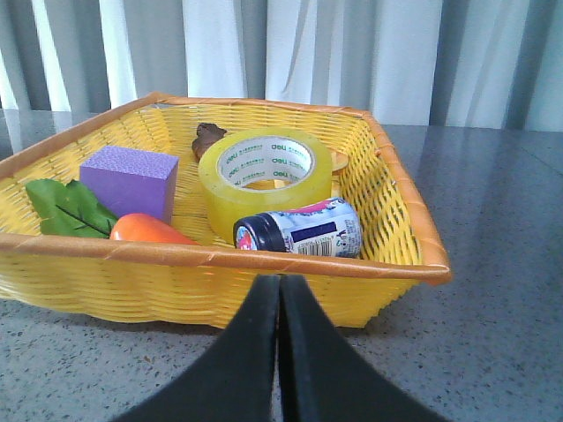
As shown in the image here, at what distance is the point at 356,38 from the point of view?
703 millimetres

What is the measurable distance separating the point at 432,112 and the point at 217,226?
0.529 meters

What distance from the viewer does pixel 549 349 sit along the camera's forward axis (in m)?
0.277

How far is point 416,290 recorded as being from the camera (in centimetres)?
32.6

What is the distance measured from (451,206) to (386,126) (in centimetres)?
30.2

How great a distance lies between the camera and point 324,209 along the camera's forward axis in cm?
31.1

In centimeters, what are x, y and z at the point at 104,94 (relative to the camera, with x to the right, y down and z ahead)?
(-31.6, -20.8, 77.6)

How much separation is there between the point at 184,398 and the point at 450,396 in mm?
224

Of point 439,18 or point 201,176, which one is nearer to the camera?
point 201,176

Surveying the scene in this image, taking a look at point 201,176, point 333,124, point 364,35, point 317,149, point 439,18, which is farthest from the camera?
point 364,35

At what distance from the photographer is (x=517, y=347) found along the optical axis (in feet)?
0.912

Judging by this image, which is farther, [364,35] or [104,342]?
[364,35]

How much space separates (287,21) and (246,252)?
1.831 ft

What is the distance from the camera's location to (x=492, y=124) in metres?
0.739

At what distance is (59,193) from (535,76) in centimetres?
74.4

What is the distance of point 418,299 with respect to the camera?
0.317m

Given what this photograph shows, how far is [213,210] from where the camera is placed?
1.145ft

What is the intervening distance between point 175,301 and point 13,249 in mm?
85

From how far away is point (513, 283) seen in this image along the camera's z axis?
338mm

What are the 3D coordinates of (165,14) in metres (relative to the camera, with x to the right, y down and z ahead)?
(-0.193, -0.326, 0.719)

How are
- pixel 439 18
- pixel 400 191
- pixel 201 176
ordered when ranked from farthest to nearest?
pixel 439 18 > pixel 201 176 > pixel 400 191

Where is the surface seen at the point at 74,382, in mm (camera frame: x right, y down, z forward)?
(-113, 94, 241)

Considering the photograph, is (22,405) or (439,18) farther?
(439,18)
